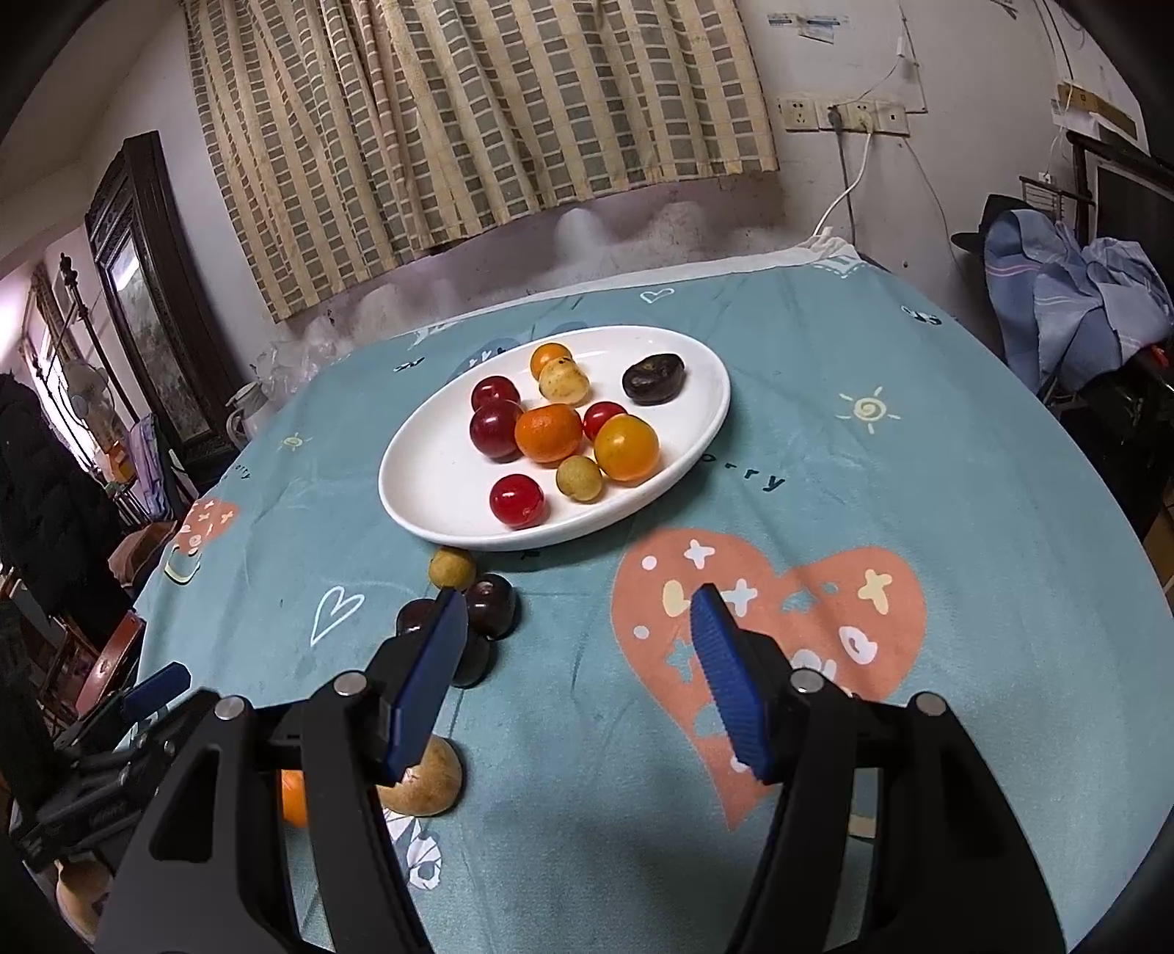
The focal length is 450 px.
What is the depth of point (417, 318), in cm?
118.1
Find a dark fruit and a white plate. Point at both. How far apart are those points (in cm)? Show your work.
Dark fruit: at (654, 379), depth: about 31.3 cm
White plate: at (434, 478), depth: about 33.0 cm
Gap in the image plane: about 17.8 cm
Depth gap = 33.0 - 31.3 = 1.7 cm
Straight-line distance = sqrt(gap in the image plane^2 + depth gap^2) = sqrt(17.8^2 + 1.7^2) = 17.9 cm
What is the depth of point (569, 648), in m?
0.20
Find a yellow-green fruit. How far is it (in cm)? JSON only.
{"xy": [454, 568], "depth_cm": 23.9}
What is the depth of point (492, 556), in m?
0.26
